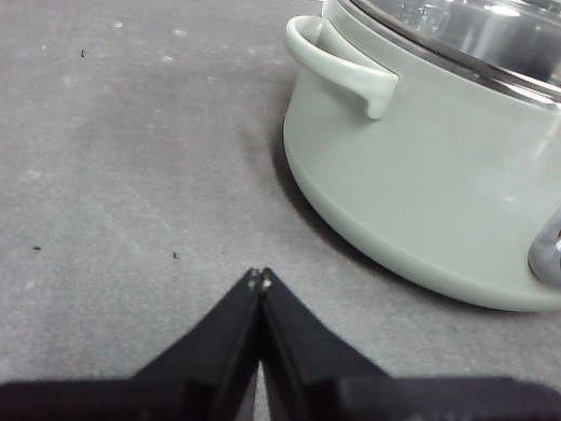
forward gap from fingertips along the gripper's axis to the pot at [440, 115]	10.8 centimetres.
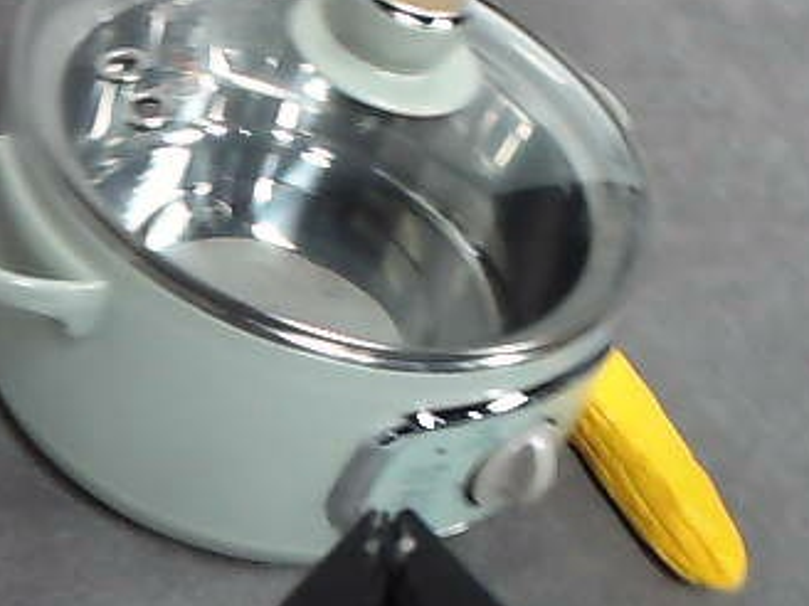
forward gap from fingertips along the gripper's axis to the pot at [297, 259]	38.5 centimetres.
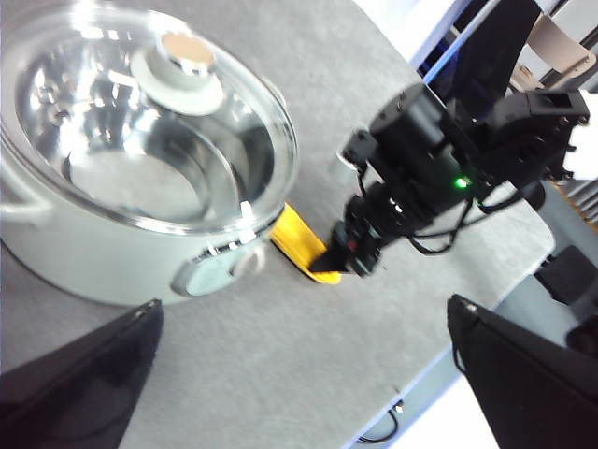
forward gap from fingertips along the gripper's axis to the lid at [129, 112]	32.3 centimetres.
